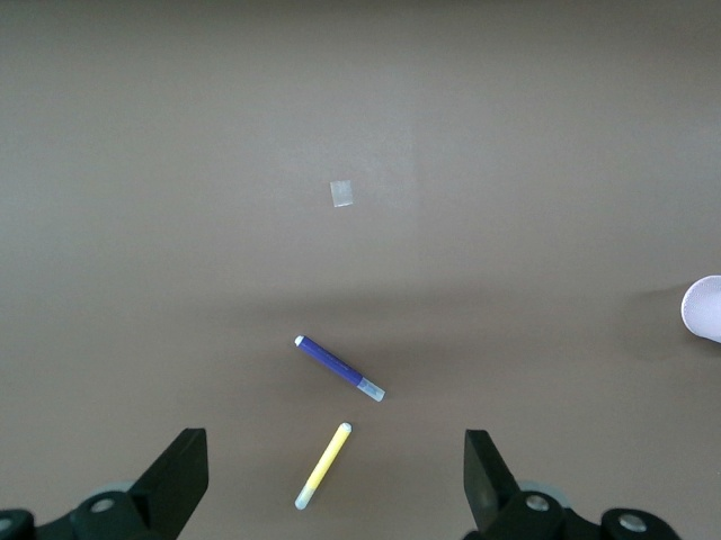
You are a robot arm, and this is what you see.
**Find the depth of the spot at (469, 228). Measure in mm. Format: JSON**
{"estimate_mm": 534}

**the camera and the spot at (178, 222) less than 900 millimetres apart? Format: JSON**
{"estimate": true}

**Along the viewing direction, how far away is the spot at (695, 161)? Measure in mm. Format: JSON**
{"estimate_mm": 522}

**Find the distance between the spot at (637, 401) and the camera. Measure in mm. Format: JSON**
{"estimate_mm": 562}

**Taking 240 millimetres as the threshold, is the spot at (100, 343) beyond it from the camera? Format: JSON**
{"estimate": true}

**Say the depth of the spot at (652, 467). Measure in mm. Format: JSON**
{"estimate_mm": 574}

